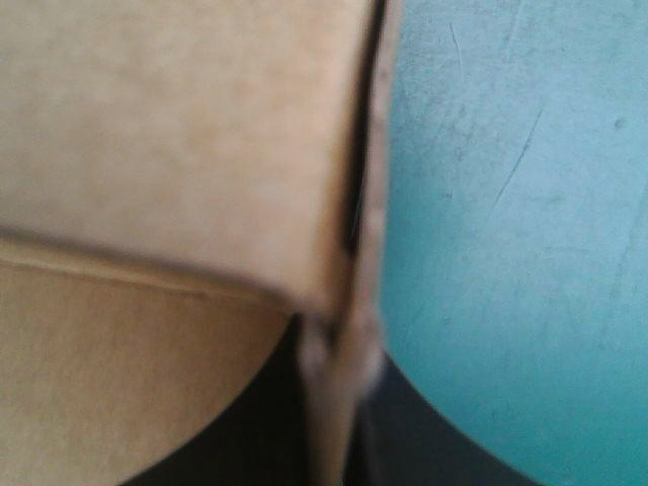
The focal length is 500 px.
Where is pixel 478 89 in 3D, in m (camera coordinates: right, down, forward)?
(0.066, -0.055, 0.212)

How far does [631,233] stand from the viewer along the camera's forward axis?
214 millimetres

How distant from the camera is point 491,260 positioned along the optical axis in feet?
0.727

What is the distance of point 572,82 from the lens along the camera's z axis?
0.208 metres

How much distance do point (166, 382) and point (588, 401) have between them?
187mm

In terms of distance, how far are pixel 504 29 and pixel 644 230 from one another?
103 mm

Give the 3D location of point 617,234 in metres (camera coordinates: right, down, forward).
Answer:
(0.125, 0.006, 0.215)

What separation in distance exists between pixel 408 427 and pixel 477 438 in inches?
7.24

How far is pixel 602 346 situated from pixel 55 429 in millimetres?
241

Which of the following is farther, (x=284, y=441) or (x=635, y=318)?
(x=635, y=318)

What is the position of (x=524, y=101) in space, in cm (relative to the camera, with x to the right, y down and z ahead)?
(8.5, -4.9, 21.1)

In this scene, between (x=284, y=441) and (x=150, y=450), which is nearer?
(x=284, y=441)

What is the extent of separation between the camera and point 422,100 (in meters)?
0.215

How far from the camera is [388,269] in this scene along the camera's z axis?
227 mm

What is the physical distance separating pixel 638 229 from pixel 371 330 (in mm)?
122

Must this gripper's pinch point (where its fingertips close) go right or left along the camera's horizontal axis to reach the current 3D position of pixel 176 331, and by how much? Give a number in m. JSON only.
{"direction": "left", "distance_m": 0.064}

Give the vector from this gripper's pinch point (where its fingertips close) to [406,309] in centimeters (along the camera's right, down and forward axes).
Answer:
(3.7, 0.9, 10.6)

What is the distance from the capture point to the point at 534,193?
21.6cm

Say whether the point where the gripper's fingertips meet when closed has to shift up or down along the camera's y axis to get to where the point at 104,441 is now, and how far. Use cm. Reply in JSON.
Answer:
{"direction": "down", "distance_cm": 6.3}

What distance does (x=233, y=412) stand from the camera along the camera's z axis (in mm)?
78

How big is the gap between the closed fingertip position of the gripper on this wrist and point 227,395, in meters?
0.111

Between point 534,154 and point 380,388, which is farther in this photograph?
point 534,154

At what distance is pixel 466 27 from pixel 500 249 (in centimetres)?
9.5

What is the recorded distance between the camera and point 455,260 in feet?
0.732

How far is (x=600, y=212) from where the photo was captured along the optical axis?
21.4 centimetres
